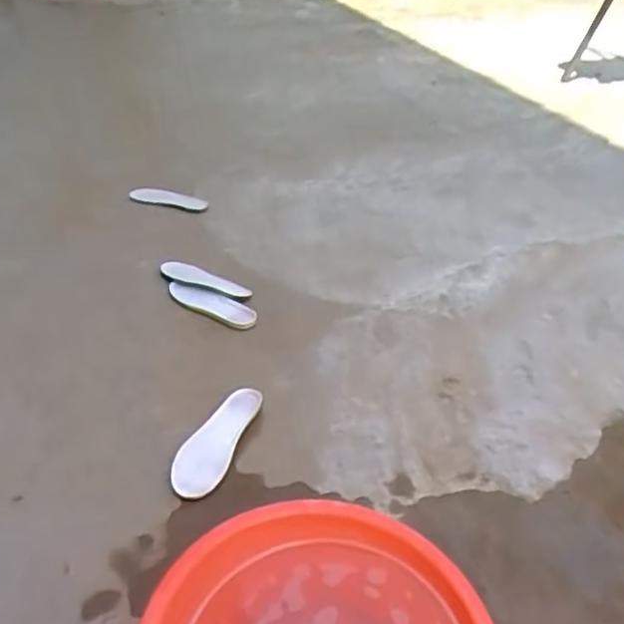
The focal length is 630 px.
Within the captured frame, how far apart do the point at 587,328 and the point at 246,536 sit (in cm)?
85.7

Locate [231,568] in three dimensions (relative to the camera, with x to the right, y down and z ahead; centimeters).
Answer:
(-9.3, 29.7, 72.7)

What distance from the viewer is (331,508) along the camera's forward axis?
0.756m

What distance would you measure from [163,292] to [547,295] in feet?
2.706

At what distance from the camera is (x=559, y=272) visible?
1463 mm

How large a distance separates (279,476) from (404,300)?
54.2cm

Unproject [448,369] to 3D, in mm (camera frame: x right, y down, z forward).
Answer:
(248, 105, 1158)

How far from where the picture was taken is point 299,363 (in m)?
1.183

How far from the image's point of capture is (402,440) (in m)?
1.015

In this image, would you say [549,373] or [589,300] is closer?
[549,373]

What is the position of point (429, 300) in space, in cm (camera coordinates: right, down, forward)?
(25.1, -2.4, 136.1)

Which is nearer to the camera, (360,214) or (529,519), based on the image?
(529,519)

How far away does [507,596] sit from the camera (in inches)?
31.84

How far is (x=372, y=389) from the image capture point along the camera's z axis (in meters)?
1.122

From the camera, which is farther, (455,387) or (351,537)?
(455,387)

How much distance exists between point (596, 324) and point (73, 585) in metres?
1.058

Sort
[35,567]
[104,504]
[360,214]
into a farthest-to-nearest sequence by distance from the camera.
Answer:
[360,214] → [104,504] → [35,567]

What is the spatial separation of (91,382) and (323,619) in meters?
0.715

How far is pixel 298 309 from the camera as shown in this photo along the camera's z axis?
1.306 metres

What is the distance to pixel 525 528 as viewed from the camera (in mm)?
890

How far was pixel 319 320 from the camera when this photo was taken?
4.187 feet

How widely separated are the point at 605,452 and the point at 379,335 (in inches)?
17.52

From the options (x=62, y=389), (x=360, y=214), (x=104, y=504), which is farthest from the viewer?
(x=360, y=214)
